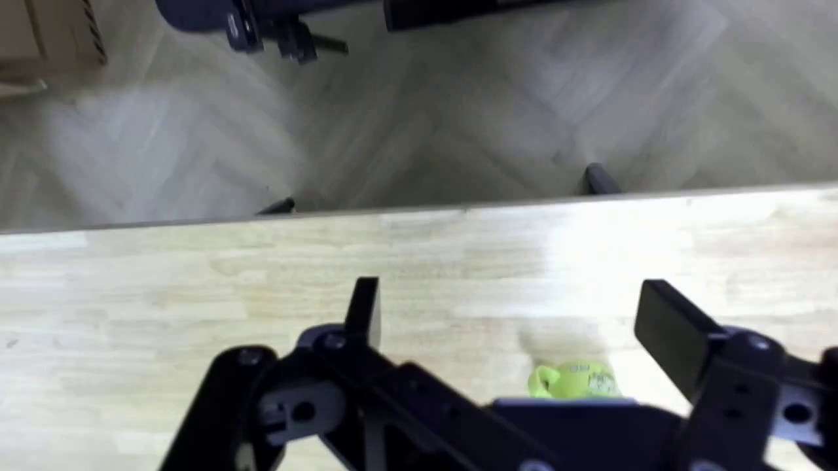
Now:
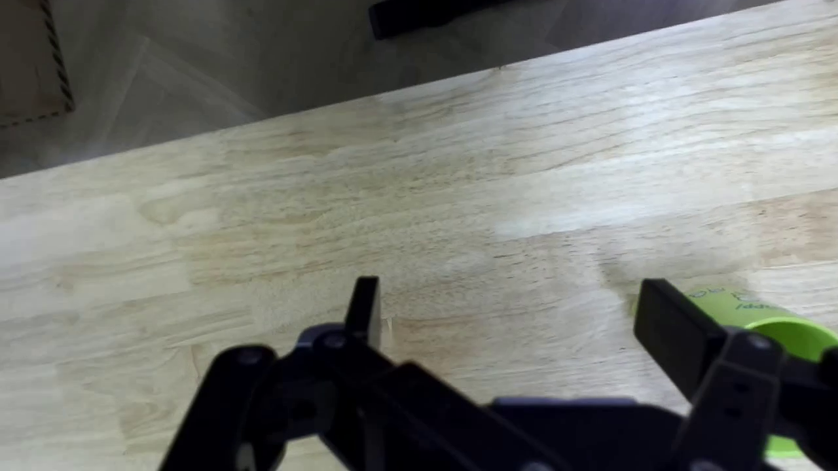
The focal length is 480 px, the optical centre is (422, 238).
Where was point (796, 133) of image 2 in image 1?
hidden
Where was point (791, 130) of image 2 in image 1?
hidden
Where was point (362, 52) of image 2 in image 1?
[374, 37]
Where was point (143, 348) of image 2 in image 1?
[214, 349]
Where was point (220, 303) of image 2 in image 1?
[267, 329]
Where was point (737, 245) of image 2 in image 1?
[605, 339]
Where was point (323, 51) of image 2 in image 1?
[337, 32]
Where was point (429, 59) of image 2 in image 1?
[435, 51]
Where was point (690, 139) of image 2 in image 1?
[584, 274]
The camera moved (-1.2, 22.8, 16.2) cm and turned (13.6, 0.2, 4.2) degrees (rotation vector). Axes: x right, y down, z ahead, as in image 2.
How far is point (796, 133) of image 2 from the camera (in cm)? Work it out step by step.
Same point in image 1: hidden, so can't triangulate
Depth by eye ≈ 35.0 cm
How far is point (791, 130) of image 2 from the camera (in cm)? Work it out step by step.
Same point in image 1: hidden, so can't triangulate
Depth by eye ≈ 35.0 cm
